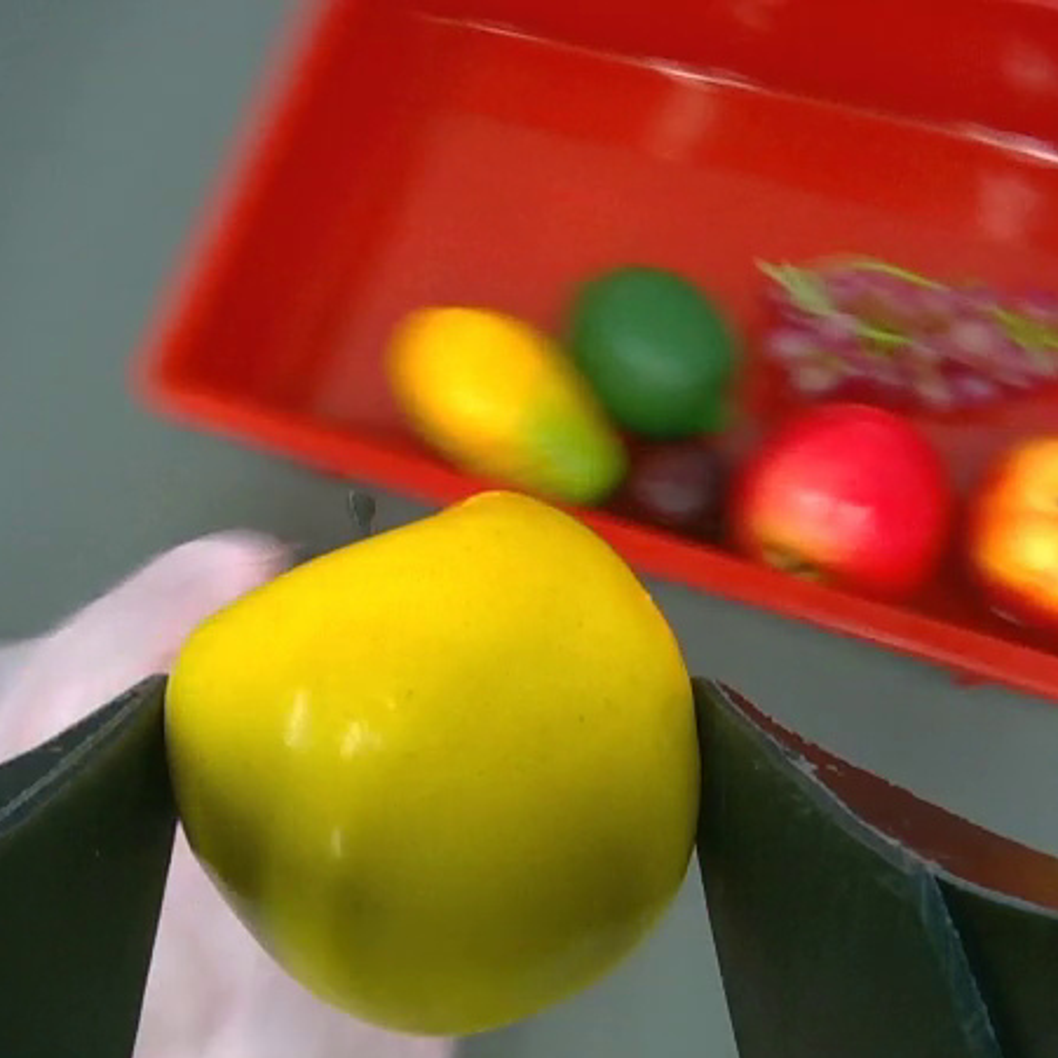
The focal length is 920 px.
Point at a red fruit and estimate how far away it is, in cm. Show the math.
Pixel: (843, 496)
Endpoints: (755, 465), (946, 521)
Apparent size = sqrt((946 - 755)^2 + (521 - 465)^2) = 199 px
Physical size: about 7.4 cm
Distance = focal length * physical size / apparent size = 920 * 7.4 / 199 = 34.2 cm
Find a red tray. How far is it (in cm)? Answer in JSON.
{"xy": [536, 200], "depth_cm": 46.2}
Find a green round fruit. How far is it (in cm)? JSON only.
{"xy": [653, 346], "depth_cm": 38.2}
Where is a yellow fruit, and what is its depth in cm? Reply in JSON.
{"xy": [437, 704], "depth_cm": 11.3}
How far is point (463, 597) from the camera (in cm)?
12.2
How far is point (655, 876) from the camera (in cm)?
12.4
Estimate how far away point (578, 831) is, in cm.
11.5
